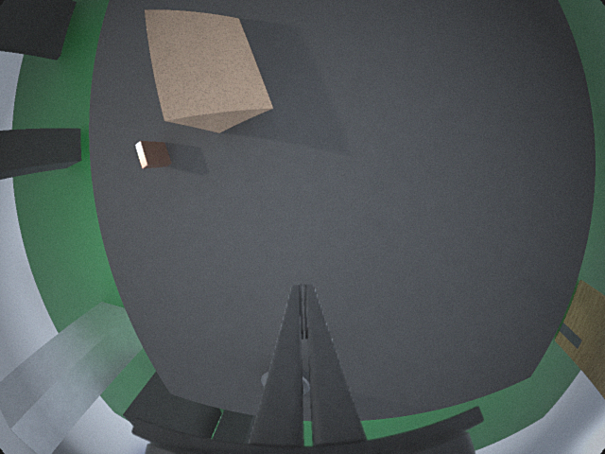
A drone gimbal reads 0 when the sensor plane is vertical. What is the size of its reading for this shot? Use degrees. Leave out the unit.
74
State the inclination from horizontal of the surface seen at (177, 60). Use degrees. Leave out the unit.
56
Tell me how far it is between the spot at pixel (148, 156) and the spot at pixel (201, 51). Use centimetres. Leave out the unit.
14.4
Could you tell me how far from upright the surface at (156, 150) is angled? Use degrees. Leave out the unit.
0
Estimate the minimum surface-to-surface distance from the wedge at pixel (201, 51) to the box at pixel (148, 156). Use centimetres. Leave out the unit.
8.6
